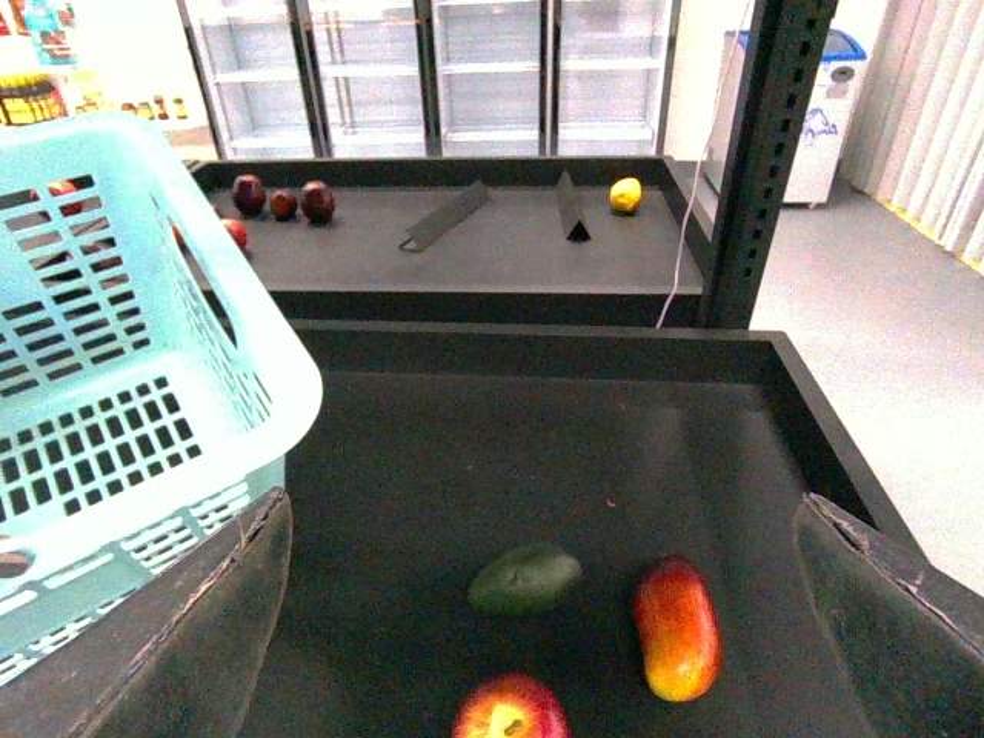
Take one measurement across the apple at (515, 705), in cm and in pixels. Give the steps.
Real span ≈ 6.5 cm
Endpoints: (463, 705), (560, 705)
Span in pixels = 560 − 463 = 97 px
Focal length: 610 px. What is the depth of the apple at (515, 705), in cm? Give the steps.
Distance from the camera = focal length × real span / span in pixels = 610 × 6.5 / 97 = 40.9 cm
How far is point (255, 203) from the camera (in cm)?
138.5
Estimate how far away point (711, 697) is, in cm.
45.7
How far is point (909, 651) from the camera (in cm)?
7.6
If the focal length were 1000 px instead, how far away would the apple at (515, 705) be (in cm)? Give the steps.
Distance from the camera = focal length × real span / span in pixels = 1000 × 6.5 / 97 = 67.0 cm
